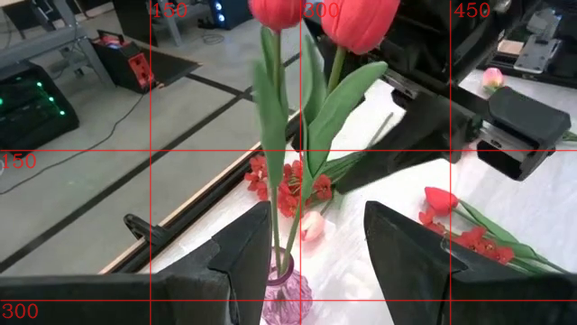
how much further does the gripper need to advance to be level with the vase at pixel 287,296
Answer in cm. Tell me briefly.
About 11.9 centimetres.

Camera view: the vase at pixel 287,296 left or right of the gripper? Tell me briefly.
Left, no doubt.

